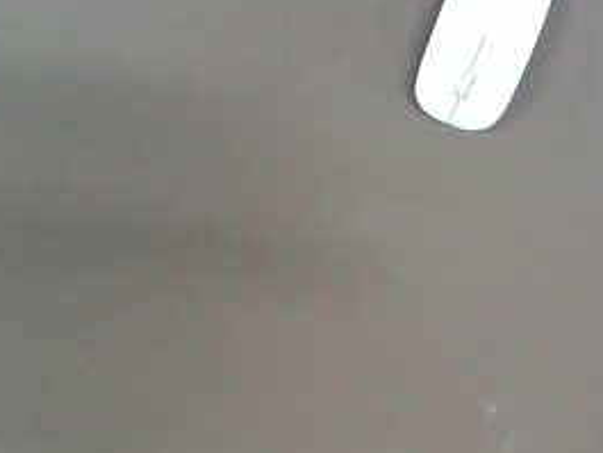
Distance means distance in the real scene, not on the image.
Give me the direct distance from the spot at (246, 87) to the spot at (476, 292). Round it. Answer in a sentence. That's roughly 8 inches.
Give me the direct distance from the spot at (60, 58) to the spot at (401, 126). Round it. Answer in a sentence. That's roughly 8 inches.
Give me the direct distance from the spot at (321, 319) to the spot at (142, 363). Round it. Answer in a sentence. That's roughly 5 inches.
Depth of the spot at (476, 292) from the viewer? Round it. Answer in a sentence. The depth is 22 inches.
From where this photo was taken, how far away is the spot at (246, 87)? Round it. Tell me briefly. Estimated at 21 inches.
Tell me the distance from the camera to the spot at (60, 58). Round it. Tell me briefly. Around 22 inches.
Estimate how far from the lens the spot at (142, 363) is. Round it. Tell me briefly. Estimated at 24 inches.
